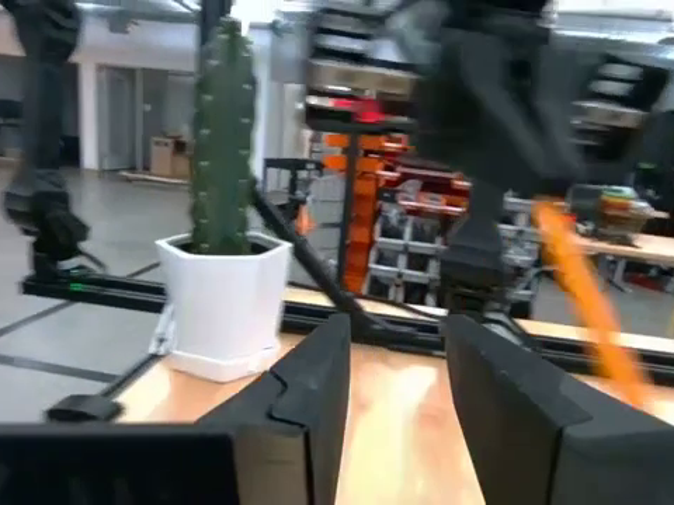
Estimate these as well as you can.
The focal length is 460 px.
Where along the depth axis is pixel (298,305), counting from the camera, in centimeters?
66.9 centimeters.
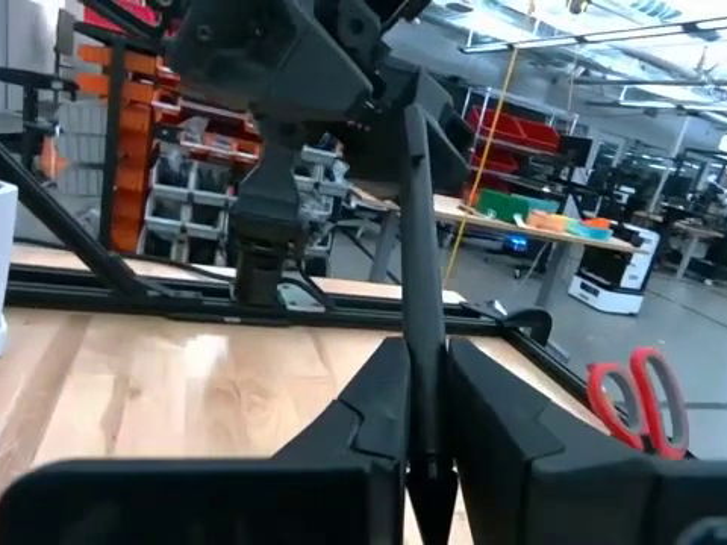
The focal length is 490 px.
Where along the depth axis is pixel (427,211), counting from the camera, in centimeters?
13.5 centimeters.
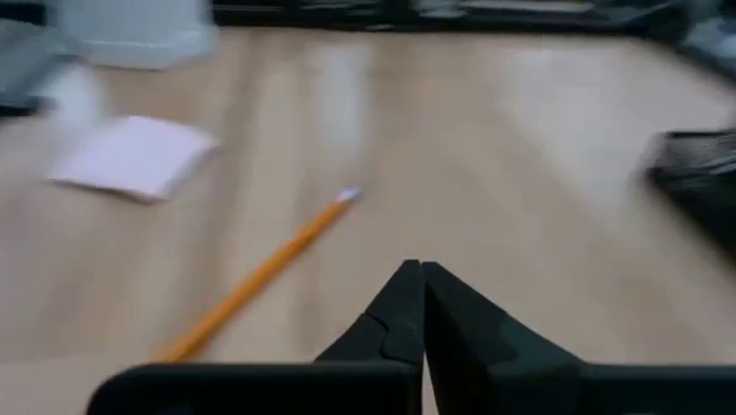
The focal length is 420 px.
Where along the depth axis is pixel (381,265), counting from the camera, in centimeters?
22.9 centimeters.
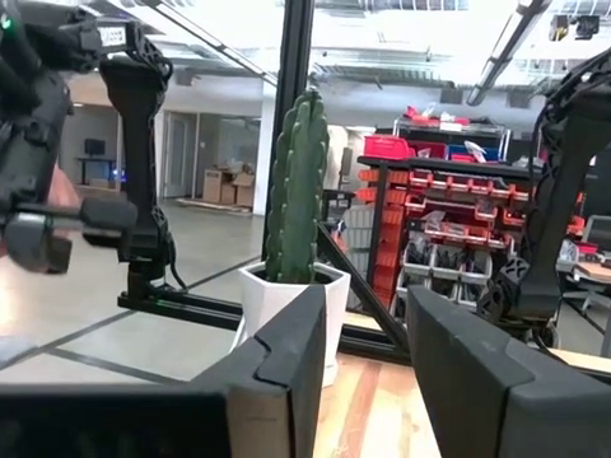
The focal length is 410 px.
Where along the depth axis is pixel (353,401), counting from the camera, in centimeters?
49.7 centimeters.
